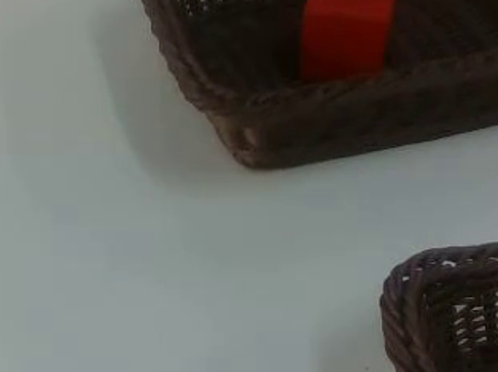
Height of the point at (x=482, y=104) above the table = 3 cm
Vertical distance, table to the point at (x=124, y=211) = 0 cm
